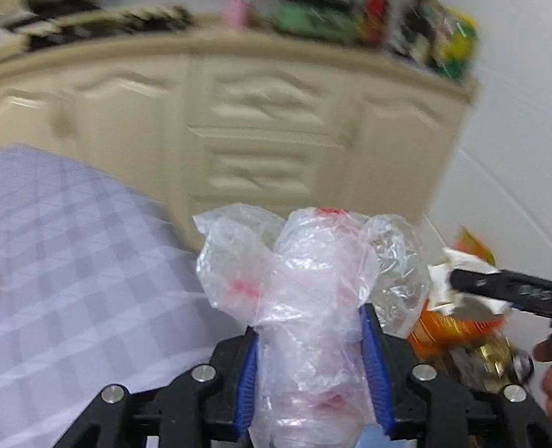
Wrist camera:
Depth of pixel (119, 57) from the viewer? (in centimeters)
approx. 63 centimeters
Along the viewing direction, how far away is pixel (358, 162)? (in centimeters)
approx. 91 centimeters
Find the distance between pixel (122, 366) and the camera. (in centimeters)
approx. 13 centimeters
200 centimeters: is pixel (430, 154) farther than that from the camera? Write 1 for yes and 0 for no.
0
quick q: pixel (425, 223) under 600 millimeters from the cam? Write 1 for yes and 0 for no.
0
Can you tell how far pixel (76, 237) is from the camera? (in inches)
approx. 8 inches
